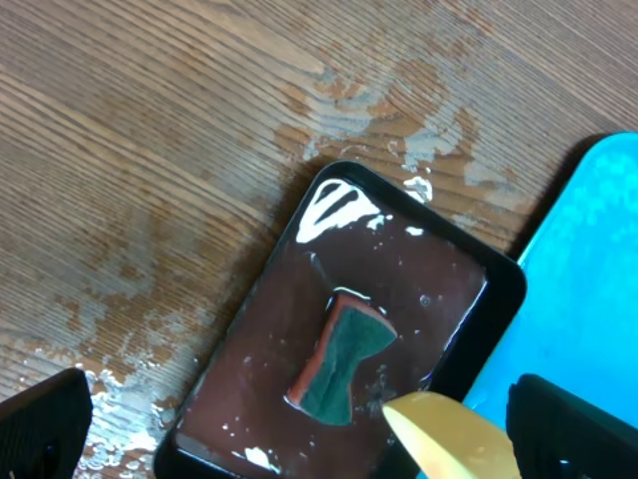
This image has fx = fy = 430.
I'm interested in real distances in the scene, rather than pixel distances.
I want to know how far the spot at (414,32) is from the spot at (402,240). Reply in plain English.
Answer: It comes to 162 mm.
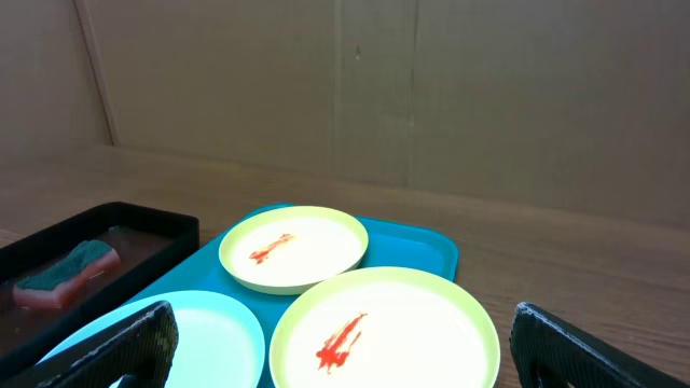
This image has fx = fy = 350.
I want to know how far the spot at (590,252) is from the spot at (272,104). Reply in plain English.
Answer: It comes to 585 mm.
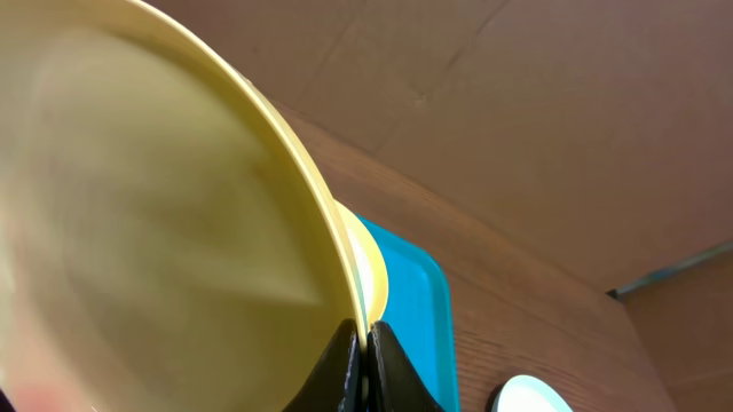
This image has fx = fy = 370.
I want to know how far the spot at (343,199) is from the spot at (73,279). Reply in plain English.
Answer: It comes to 380 mm.
